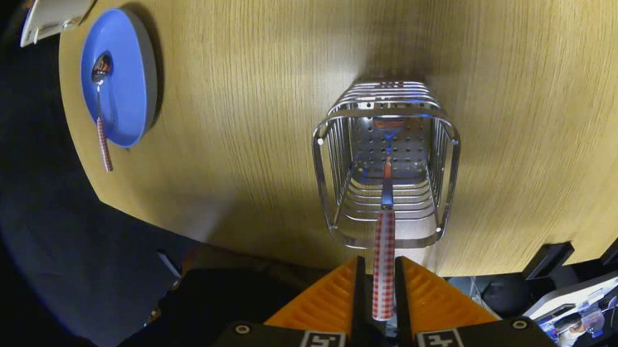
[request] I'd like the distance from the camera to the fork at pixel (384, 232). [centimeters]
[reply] 13.9 cm
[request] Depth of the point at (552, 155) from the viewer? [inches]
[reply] 7.3 in
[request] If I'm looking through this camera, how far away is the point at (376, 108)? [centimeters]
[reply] 13.4 cm
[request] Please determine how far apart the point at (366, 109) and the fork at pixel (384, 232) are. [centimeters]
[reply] 7.6 cm
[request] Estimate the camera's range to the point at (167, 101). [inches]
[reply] 11.2 in
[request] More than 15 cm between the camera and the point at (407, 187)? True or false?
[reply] True
